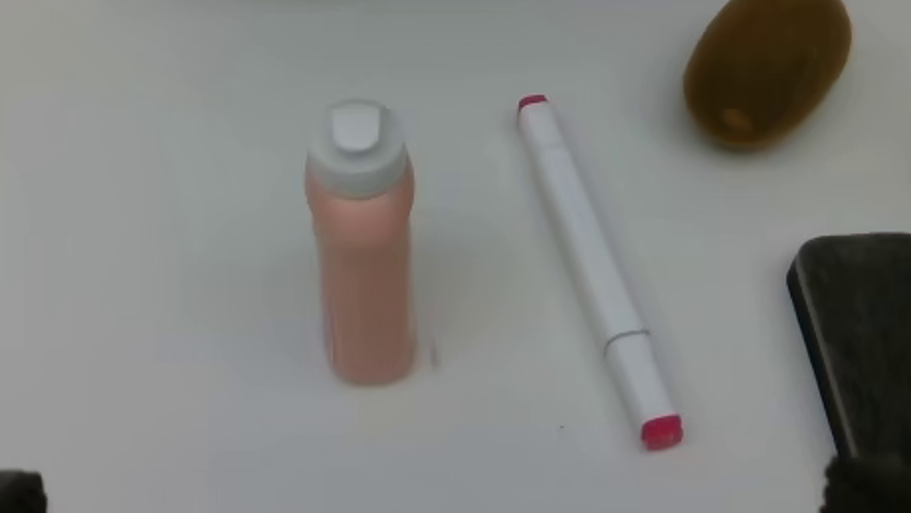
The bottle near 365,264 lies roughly 25.0 cm from the fingertips.
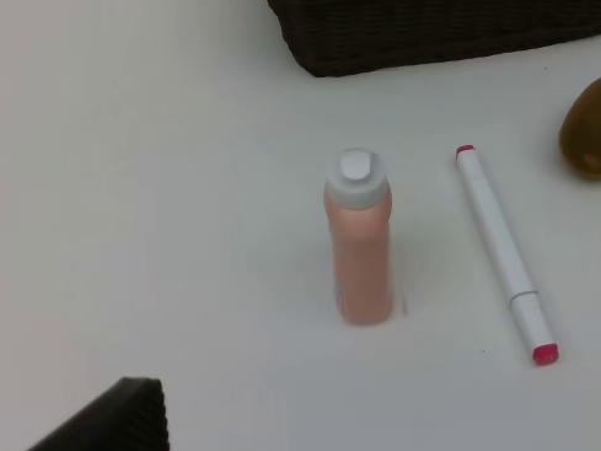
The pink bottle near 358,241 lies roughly 24.4 cm from the fingertips.
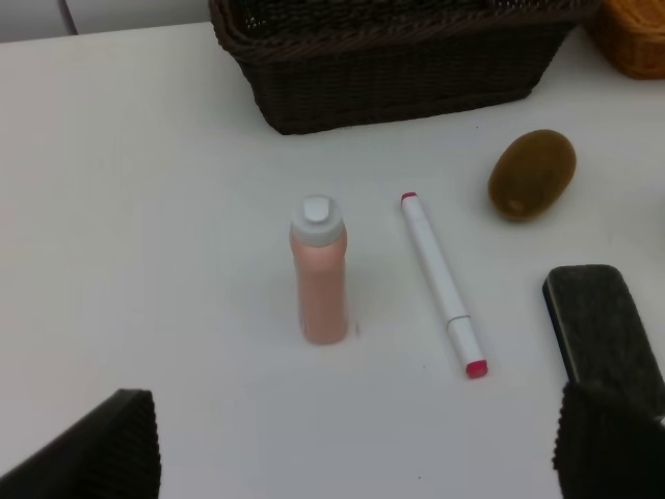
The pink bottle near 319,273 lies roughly 24.5 cm from the fingertips.
